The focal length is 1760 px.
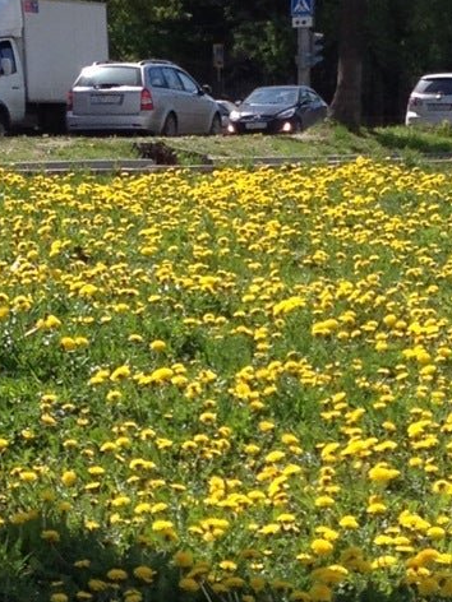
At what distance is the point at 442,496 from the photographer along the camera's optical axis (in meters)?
6.44

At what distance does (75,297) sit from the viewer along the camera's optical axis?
32.3 feet

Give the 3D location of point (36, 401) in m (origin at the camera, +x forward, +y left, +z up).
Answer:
(7.84, 0.84, -0.45)

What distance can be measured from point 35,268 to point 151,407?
2866 mm

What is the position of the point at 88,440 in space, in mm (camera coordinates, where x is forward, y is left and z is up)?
(7394, 577, -587)

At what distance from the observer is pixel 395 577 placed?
552 centimetres

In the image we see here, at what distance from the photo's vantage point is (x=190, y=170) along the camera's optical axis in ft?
63.8

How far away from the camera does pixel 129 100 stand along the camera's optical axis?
2925cm

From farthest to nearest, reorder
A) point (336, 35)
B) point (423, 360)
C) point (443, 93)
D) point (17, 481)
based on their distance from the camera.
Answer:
point (336, 35), point (443, 93), point (423, 360), point (17, 481)

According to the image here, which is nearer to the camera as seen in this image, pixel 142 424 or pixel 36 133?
pixel 142 424

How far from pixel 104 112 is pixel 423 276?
61.2ft

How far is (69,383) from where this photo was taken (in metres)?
8.24

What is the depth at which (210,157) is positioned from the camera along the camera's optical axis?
72.3ft

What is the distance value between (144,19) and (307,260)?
41.8 m

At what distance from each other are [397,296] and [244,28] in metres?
54.0

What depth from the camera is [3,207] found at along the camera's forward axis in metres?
13.5

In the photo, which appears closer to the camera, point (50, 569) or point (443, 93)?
point (50, 569)

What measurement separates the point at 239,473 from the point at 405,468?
0.66 metres

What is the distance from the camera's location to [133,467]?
6.84 m

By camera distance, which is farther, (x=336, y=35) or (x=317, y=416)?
(x=336, y=35)

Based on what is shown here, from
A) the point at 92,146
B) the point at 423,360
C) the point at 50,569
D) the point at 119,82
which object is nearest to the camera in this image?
the point at 50,569

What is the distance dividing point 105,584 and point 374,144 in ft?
70.6

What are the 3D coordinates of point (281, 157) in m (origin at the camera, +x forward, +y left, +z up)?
(22.51, -0.70, 1.82)
